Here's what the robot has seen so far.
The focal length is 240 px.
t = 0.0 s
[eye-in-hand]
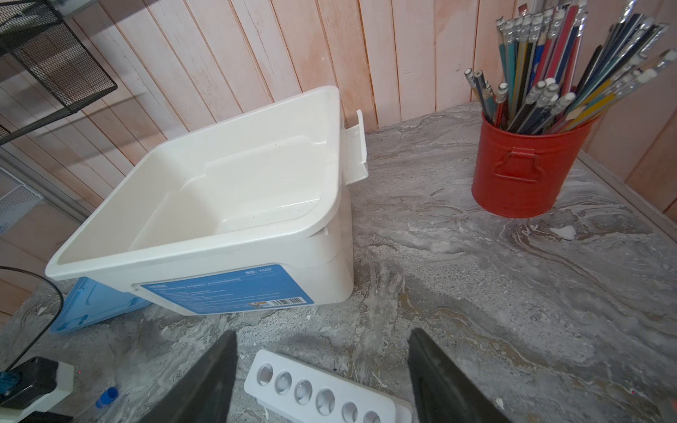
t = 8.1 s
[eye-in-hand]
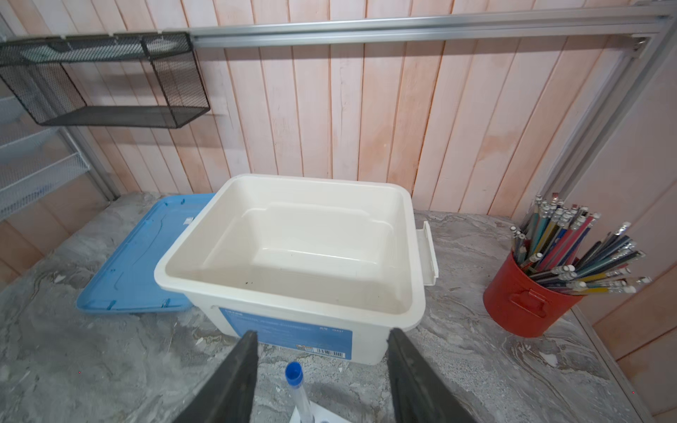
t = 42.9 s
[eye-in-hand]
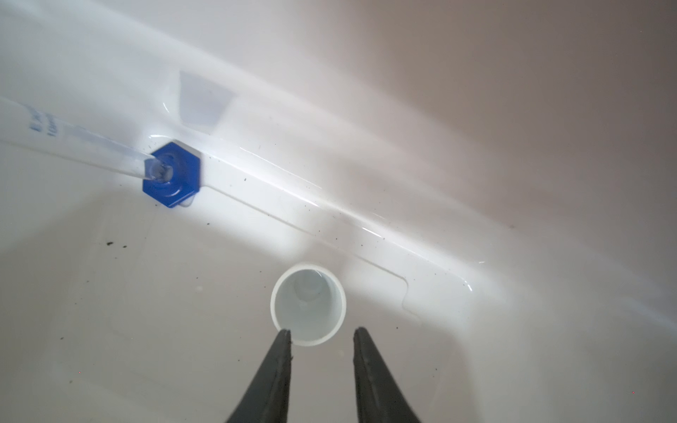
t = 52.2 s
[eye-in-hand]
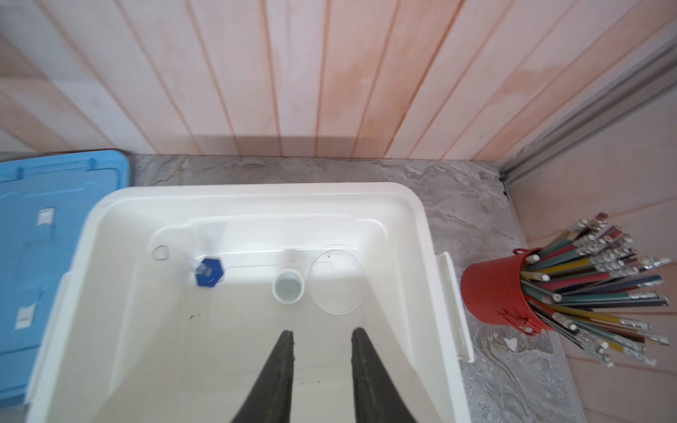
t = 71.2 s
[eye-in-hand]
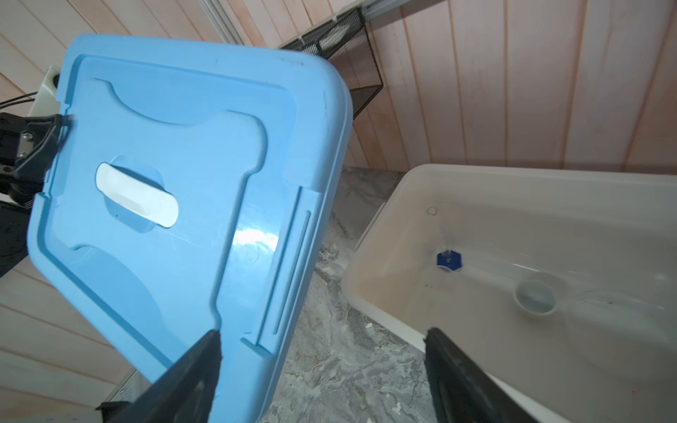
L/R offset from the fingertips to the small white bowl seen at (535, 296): 292 millimeters right.
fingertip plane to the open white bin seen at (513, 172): 213 millimeters.
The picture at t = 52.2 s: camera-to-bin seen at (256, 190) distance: 241 millimeters.
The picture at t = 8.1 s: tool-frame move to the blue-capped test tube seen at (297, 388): 20 millimeters left / 145 millimeters down / 60 millimeters forward.
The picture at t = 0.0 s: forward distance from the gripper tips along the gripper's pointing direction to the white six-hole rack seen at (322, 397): 51 millimeters.
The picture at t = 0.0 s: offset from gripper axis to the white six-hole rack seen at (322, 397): 2 millimeters right / 142 millimeters down.
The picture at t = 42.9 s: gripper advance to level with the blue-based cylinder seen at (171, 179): 93 millimeters.
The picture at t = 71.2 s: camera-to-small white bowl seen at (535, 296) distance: 319 millimeters.
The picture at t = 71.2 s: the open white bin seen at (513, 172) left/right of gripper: Right.
